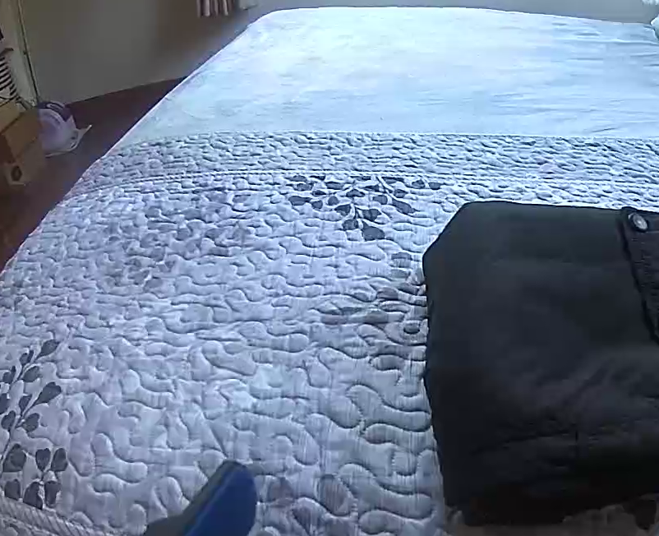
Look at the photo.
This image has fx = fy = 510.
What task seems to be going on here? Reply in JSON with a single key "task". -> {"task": "folding or handling a dark garment on a bed"}
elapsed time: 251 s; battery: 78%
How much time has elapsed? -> The elapsed time is 251 seconds.
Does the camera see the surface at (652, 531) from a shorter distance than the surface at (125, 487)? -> Yes.
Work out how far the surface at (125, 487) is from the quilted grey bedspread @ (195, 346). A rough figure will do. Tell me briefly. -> Around 14 centimeters.
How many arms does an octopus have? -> An octopus has eight arms.
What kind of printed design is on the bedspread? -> Dark leafy sprigs
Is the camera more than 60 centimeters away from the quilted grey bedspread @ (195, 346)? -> No.
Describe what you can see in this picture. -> A folded dark garment lies on a bed with a pale, leaf-printed quilted cover, with a blue gripper tip at the bottom edge and a cardboard box on the floor to the left.
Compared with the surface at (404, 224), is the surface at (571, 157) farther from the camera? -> Yes.
